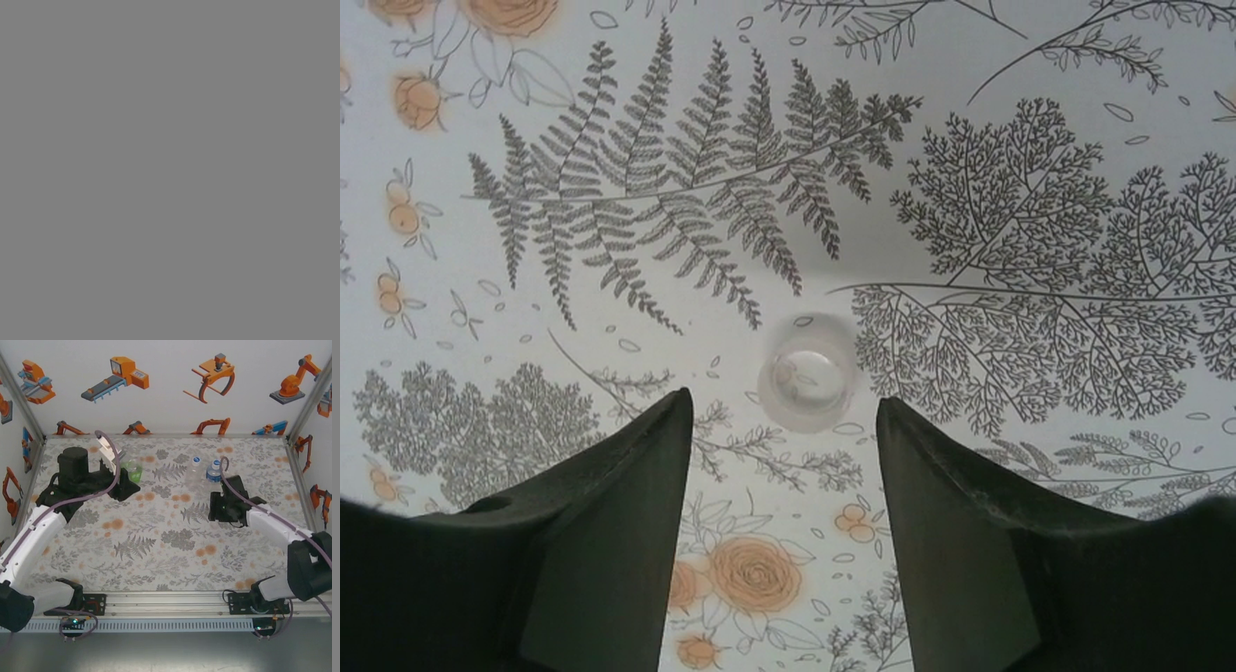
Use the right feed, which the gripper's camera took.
Distance from the fingertips to the bottle cap @ (809,369): 48 mm.
